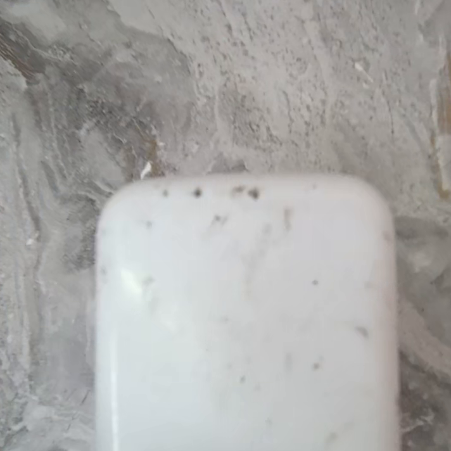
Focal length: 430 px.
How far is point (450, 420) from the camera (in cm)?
12.8
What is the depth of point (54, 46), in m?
0.190
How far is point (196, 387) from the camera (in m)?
0.071
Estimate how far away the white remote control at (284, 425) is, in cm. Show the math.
Real size ≈ 5.1 cm
Opposite edges: (95, 425), (398, 425)
Size in pixels = 398 - 95 = 303 px
Depth = focal length · real size / size in pixels = 430 · 5.1 / 303 = 7.2 cm
